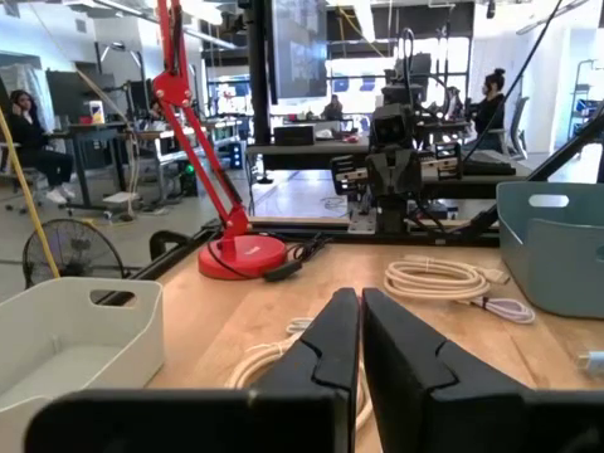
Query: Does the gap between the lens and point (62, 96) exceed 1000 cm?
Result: no
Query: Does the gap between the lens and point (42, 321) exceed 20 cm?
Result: yes
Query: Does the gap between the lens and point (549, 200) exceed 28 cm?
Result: yes
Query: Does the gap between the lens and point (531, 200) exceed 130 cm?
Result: no
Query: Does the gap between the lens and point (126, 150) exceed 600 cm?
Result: no
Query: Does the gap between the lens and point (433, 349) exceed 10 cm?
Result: no
